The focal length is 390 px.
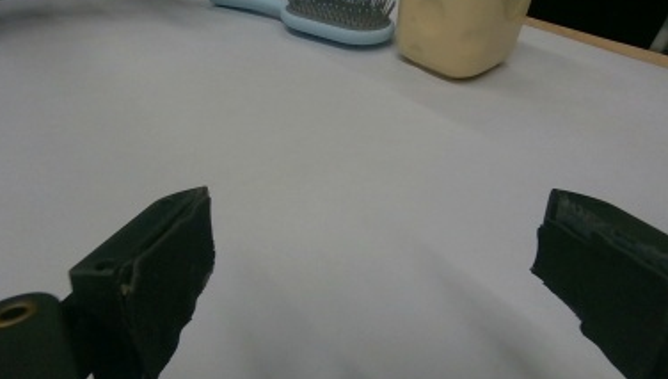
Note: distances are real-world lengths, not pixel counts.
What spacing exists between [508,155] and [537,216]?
0.053 m

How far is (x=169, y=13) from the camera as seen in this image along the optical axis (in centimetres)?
42.0

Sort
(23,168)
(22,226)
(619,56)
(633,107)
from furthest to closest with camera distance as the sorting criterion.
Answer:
(619,56) > (633,107) > (23,168) > (22,226)

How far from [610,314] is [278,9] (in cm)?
40.3

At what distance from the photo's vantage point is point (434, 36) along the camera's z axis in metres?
0.299

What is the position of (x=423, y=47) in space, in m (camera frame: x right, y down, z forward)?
(0.073, -0.115, 0.311)

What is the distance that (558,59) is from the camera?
1.168ft

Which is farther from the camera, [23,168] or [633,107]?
[633,107]

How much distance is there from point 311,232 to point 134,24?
0.340 metres

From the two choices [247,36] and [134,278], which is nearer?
[134,278]

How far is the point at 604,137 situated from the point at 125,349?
0.302 meters

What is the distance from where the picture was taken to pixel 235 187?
0.708ft

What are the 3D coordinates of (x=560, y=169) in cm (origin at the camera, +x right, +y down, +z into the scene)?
(13.8, -1.2, 23.4)

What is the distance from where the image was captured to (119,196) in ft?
0.683

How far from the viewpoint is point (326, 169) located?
22.9cm

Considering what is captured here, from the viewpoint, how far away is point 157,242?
6.9 centimetres

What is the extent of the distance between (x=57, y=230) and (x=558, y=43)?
445 millimetres

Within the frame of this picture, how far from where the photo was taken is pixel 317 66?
33.1 centimetres

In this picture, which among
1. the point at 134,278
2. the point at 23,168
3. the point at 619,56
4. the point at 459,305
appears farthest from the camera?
the point at 619,56

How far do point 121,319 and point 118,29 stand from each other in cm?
41.2

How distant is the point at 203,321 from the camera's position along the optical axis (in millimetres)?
156

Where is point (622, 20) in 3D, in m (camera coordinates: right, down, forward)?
(1.078, -0.631, 1.422)

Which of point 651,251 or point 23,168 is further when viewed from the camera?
point 23,168
